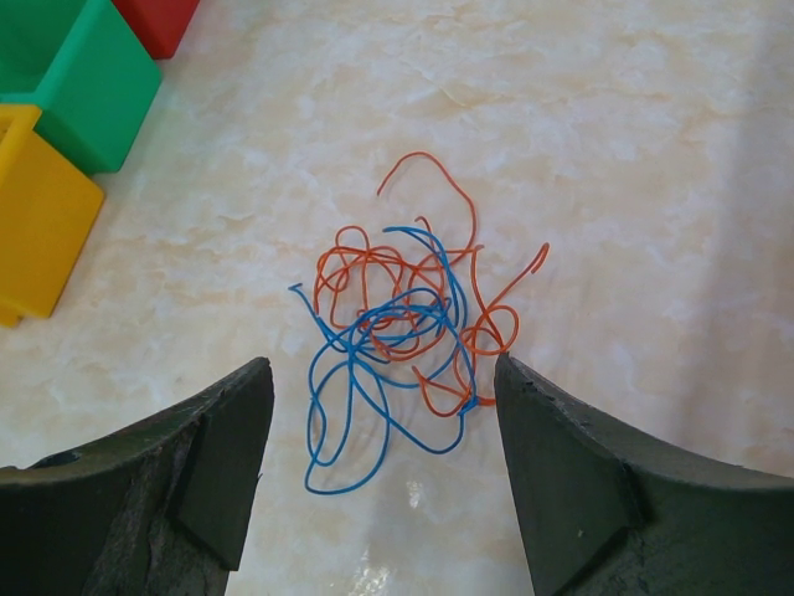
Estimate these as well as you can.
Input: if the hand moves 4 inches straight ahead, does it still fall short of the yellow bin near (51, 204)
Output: Yes
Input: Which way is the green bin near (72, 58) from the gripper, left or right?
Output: Left
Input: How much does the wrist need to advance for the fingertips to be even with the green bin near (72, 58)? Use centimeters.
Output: 24.1 centimeters
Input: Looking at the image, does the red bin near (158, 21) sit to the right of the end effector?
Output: No
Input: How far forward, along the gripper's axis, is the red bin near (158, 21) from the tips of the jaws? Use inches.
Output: 13.6 inches
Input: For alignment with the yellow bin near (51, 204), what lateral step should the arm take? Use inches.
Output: Left 8.6 inches
